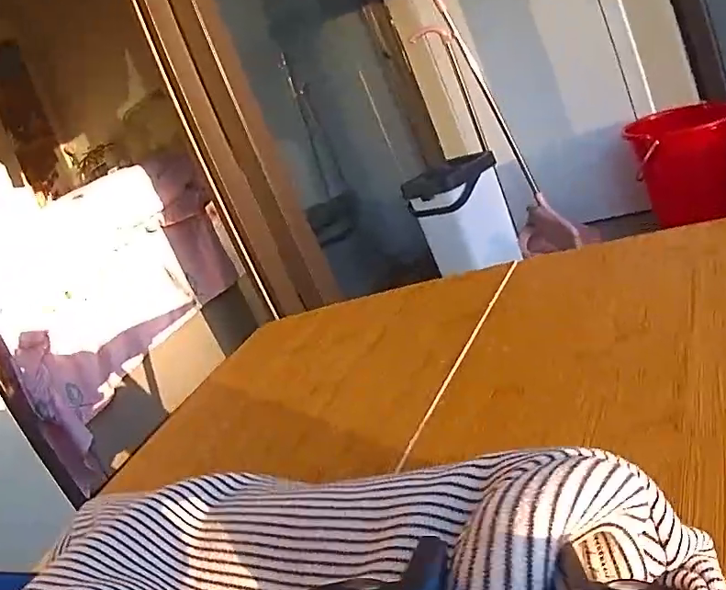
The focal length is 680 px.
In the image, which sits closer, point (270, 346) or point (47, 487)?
point (270, 346)

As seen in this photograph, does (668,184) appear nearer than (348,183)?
Yes

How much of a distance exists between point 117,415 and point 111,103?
83.1cm

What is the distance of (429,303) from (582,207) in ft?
5.50

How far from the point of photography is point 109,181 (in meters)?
1.74

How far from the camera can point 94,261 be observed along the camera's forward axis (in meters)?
1.70

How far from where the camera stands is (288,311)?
1536 mm

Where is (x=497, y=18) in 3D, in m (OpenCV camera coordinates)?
(0.367, -0.840, 1.921)

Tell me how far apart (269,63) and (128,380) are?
1.07 meters

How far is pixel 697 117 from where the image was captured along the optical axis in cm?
171.8

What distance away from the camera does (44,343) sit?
153.3cm

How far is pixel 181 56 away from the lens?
1.39 metres

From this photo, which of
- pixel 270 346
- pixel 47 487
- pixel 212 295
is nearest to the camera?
pixel 270 346

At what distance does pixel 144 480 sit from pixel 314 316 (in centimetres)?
22.4

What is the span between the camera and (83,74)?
5.663 feet

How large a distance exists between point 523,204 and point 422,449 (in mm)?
1789

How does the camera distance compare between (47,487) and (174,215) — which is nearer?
(47,487)

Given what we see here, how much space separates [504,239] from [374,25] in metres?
0.81

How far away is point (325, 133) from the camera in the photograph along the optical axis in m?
2.13

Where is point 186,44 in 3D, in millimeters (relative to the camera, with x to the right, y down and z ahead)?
(-398, -547, 1396)

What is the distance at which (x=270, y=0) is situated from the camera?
210.6cm

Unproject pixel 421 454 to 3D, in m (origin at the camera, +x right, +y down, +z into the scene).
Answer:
(0.029, 0.079, 0.334)

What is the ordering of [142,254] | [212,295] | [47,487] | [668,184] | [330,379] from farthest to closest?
[212,295] > [142,254] > [668,184] > [47,487] > [330,379]
